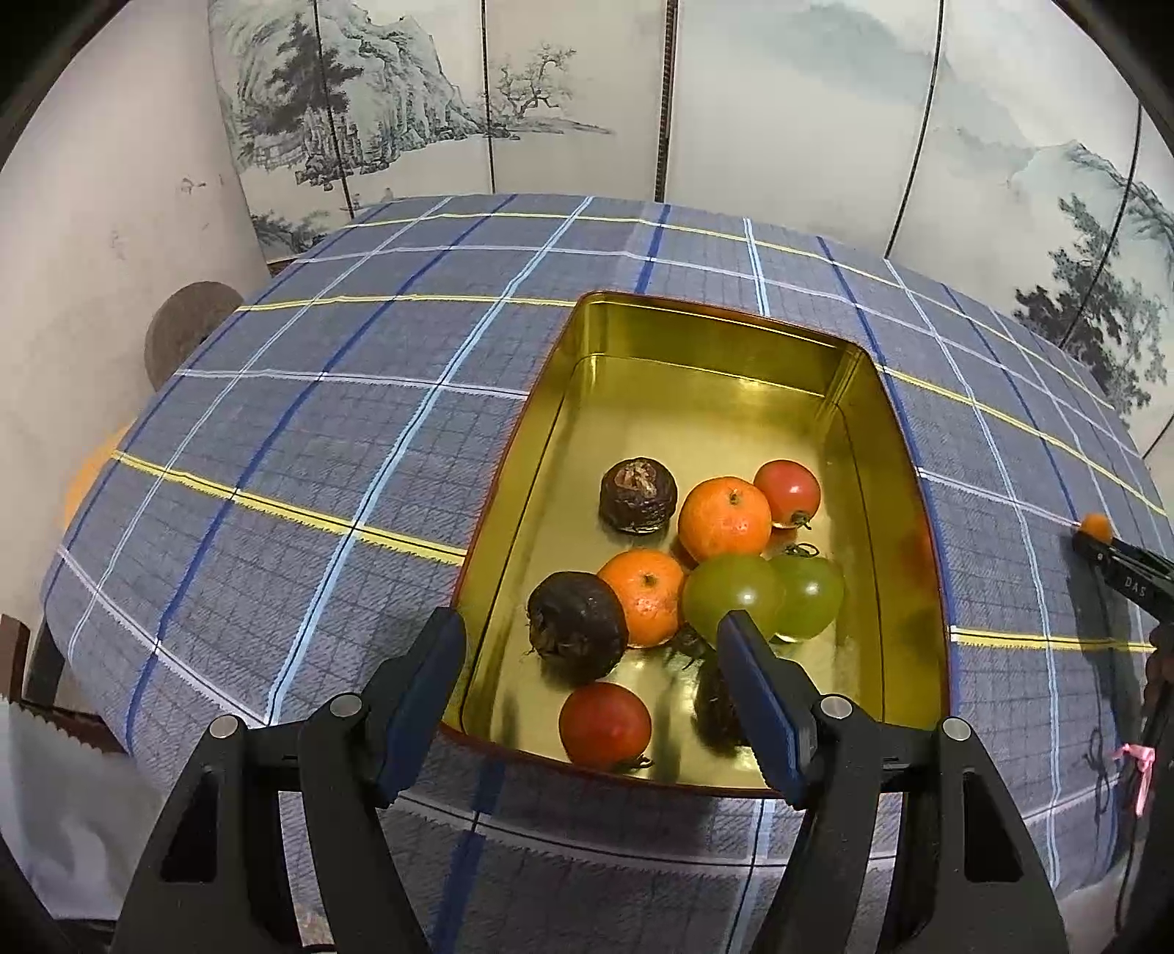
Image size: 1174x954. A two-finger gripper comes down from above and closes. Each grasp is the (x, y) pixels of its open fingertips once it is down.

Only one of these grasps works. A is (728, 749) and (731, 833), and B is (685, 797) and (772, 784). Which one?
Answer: A

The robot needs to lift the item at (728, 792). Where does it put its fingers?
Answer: [[599, 814], [616, 741]]

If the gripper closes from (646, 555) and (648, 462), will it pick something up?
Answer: Yes

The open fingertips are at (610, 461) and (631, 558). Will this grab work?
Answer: Yes

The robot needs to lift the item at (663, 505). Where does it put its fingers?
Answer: [[577, 494], [696, 514]]

